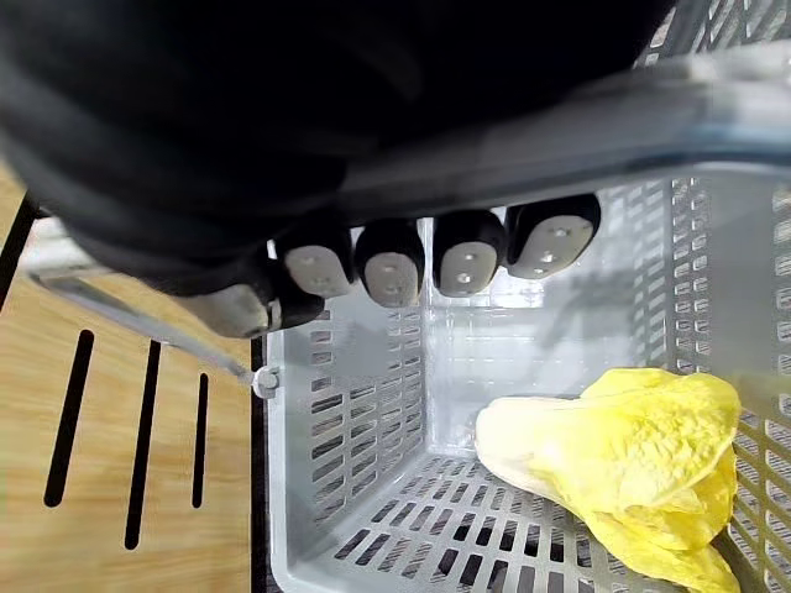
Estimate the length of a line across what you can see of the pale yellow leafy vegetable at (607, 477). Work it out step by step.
True span ≈ 11.2 cm
Opposite edges: (607, 551), (608, 370)
Apparent span = √((608 − 607)² + (551 − 370)²) = 181 px
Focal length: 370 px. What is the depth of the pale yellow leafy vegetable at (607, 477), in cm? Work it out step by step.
Depth = focal length × true span / apparent span = 370 × 11.2 / 181 = 22.9 cm
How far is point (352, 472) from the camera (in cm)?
26.4
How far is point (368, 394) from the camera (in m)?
0.282
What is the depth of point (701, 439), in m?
0.202
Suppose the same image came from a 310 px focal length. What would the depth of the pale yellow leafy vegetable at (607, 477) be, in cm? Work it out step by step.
Depth = focal length × true span / apparent span = 310 × 11.2 / 181 = 19.2 cm
